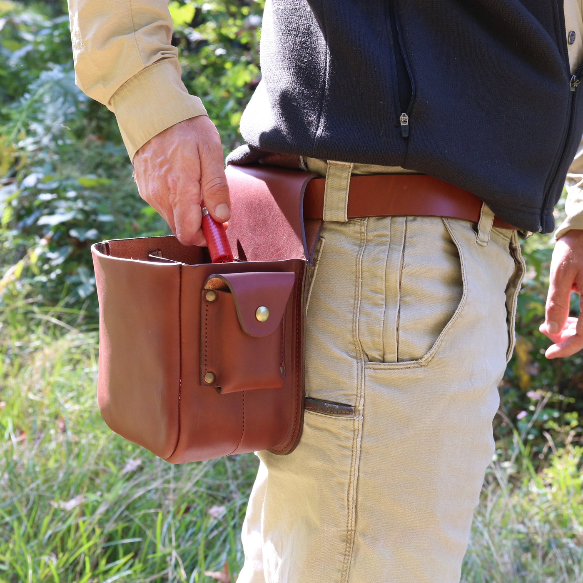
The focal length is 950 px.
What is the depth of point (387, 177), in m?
0.858
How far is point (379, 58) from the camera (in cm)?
83.7
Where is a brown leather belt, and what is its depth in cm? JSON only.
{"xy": [400, 199], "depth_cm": 85.8}
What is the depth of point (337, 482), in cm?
85.5
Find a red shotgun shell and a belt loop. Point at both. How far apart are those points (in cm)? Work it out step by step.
Red shotgun shell: pixel (215, 239), depth ≈ 87.0 cm
Belt loop: pixel (337, 191), depth ≈ 86.6 cm
Difference in the image plane ≈ 11.9 cm
Depth difference = 87.0 − 86.6 = 0.4 cm
Straight-line distance = √(difference in the image plane² + depth difference²) = √(11.9² + 0.4²) = 11.9 cm
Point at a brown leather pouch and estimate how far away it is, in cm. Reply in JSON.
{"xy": [210, 329], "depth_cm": 81.9}
